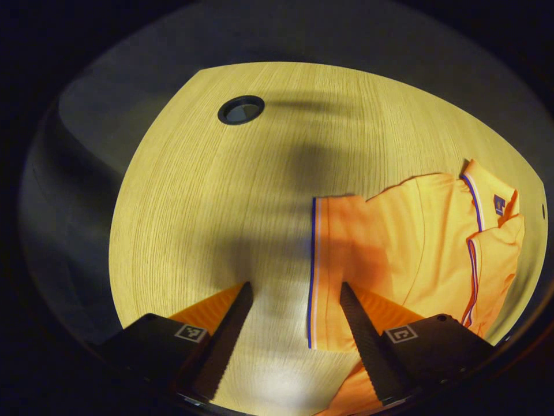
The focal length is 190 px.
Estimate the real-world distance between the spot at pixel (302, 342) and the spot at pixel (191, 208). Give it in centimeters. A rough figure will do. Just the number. 19
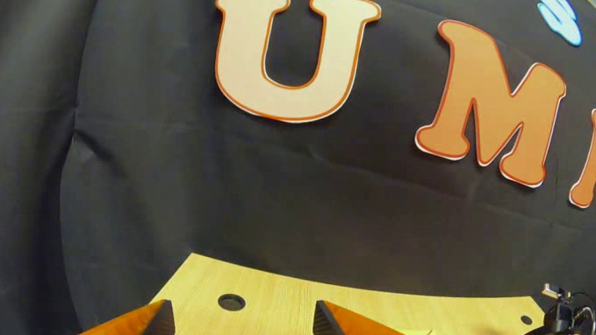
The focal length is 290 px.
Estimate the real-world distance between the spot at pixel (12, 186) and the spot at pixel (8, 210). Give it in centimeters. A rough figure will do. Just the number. 5
